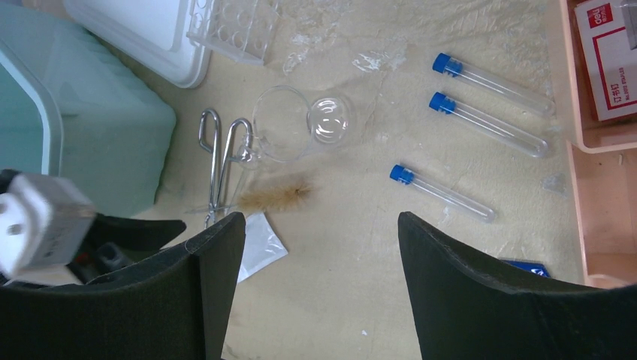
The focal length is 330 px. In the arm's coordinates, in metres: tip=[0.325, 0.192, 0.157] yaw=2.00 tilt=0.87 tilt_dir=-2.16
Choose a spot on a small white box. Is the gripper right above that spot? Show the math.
Small white box: pixel (605, 15)
Going straight down, the gripper lands at: (411, 176)
Offset right in the image ≈ 0.108 m
Offset up in the image ≈ 0.104 m
Image right, in the arm's axes = (cos(yaw), sin(yaw)) = (cos(2.00), sin(2.00)) = (-0.416, 0.909)
Image up, in the arm's axes = (-sin(yaw), cos(yaw)) = (-0.909, -0.416)
Move = offset right × image right + offset up × image up = 0.108 × (-0.416, 0.909) + 0.104 × (-0.909, -0.416) = (-0.139, 0.055) m
Target = tip + move = (0.325, 0.192) + (-0.139, 0.055) = (0.186, 0.247) m
Distance to move = √((-0.139)² + 0.055²) = 0.149 m
Lined up (within 0.02 m)? 0.149 ≥ 0.02, so no
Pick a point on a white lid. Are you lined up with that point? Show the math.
White lid: pixel (142, 25)
Going straight down, the gripper lands at: (411, 176)
Offset right in the image ≈ -0.322 m
Offset up in the image ≈ 0.156 m
Image right, in the arm's axes = (cos(yaw), sin(yaw)) = (cos(2.00), sin(2.00)) = (-0.416, 0.909)
Image up, in the arm's axes = (-sin(yaw), cos(yaw)) = (-0.909, -0.416)
Move = offset right × image right + offset up × image up = -0.322 × (-0.416, 0.909) + 0.156 × (-0.909, -0.416) = (-0.008, -0.358) m
Target = tip + move = (0.325, 0.192) + (-0.008, -0.358) = (0.317, -0.166) m
Distance to move = √((-0.008)² + (-0.358)²) = 0.358 m
Lined up (within 0.02 m)? 0.358 ≥ 0.02, so no
